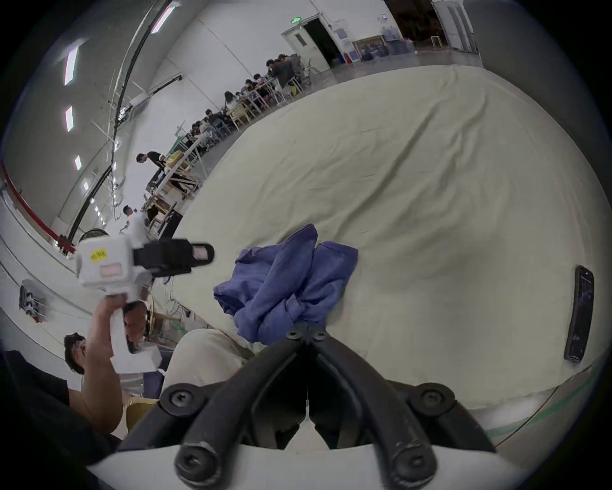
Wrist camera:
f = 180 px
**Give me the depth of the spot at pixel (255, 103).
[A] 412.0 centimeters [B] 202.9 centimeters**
[A]

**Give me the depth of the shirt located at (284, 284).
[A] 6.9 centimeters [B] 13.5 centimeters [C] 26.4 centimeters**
[C]

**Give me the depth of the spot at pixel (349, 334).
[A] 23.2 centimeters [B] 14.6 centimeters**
[A]

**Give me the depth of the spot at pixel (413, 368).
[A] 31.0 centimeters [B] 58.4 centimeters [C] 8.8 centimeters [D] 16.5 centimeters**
[D]

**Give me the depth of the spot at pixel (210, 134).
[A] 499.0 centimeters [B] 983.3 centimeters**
[A]

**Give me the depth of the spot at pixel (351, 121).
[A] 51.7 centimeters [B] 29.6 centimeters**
[A]

